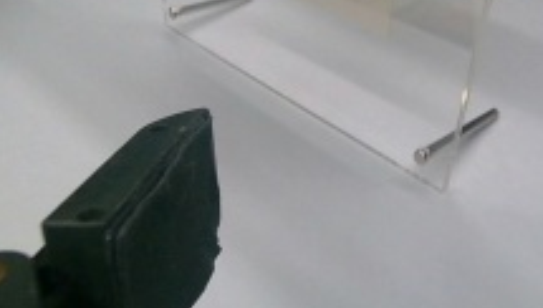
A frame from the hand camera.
- Locate a pin and estimate the distance from the camera (centimeters). If it isn't there, say 'can't see it'.
- [445, 142], 26.2 centimetres
- What's the range from the camera to the spot at pixel [122, 246] in centimeters? Use a full sentence.
- The spot at pixel [122, 246] sits 6.8 centimetres from the camera.
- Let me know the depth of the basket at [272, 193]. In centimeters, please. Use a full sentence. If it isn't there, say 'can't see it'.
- can't see it
- What's the as-the-crow-flies distance from the spot at pixel [453, 97] to the spot at pixel [226, 306] in centimeters? Use a full sentence.
- The 3D distance between the spot at pixel [453, 97] and the spot at pixel [226, 306] comes to 13.5 centimetres.
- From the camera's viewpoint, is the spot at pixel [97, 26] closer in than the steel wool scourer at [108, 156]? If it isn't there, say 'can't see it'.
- can't see it
